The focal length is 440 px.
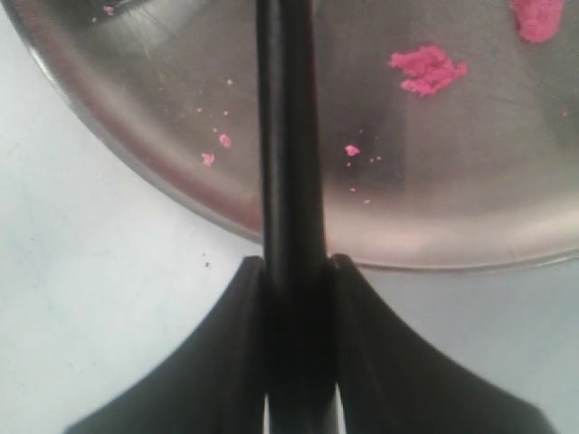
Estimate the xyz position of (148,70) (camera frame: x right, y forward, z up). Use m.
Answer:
(-0.044, 0.142, 0.040)

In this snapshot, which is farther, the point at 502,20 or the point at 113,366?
the point at 113,366

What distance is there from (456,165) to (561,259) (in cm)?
4.5

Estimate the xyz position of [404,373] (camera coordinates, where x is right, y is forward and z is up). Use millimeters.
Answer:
(18, 69, -27)

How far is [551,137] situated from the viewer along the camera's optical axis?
13.4cm

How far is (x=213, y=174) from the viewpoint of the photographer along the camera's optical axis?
144 millimetres

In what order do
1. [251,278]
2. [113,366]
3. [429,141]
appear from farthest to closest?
[113,366] > [429,141] > [251,278]

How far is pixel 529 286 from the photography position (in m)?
0.15

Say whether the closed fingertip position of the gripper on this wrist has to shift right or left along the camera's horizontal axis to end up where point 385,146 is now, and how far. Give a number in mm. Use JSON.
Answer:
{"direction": "right", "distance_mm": 29}

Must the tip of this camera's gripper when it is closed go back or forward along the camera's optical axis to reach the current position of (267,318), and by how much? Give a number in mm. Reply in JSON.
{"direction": "back", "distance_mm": 30}

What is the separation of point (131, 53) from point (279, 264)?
0.276ft

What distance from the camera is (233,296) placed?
0.10 meters

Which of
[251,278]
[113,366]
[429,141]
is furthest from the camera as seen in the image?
[113,366]

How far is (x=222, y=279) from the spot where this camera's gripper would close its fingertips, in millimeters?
54

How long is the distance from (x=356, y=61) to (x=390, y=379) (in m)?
0.10

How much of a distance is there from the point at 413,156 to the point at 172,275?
0.10 meters

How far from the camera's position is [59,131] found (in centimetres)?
17.0

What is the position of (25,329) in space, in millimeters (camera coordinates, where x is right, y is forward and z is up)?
(-108, 186, -55)

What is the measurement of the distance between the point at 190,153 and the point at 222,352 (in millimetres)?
81

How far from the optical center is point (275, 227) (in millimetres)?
108

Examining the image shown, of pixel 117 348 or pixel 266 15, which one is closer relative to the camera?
pixel 266 15

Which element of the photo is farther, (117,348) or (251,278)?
(117,348)

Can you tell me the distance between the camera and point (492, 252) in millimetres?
140

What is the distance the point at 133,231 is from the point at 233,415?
123mm

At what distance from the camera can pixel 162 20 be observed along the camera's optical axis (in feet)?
0.45

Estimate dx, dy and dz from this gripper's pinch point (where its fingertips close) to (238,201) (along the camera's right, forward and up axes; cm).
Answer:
(-1.8, 2.4, 3.2)

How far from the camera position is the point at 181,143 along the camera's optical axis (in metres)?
0.14
